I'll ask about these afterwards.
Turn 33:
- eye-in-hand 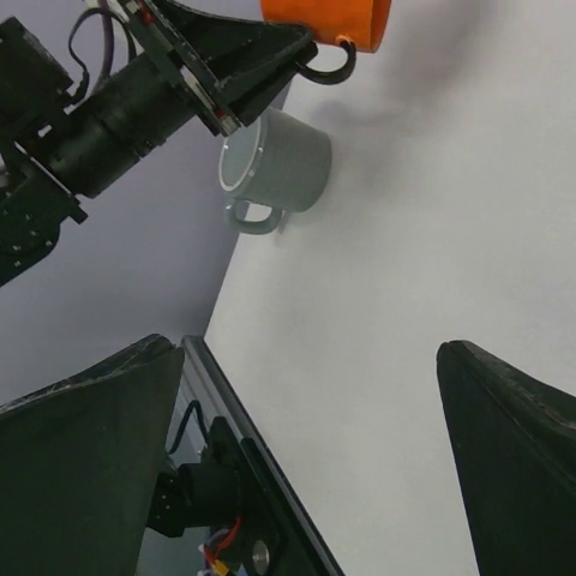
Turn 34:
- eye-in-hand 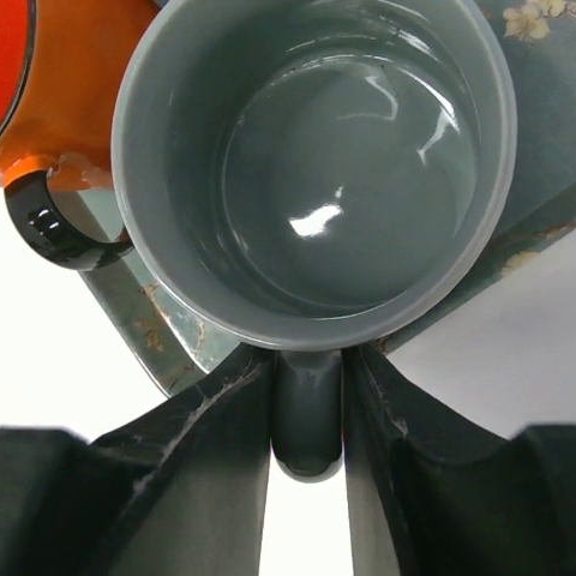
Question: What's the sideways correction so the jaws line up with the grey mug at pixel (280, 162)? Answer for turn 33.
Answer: Left by 34 millimetres

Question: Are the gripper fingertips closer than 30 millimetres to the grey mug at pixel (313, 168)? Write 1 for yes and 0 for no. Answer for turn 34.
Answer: 0

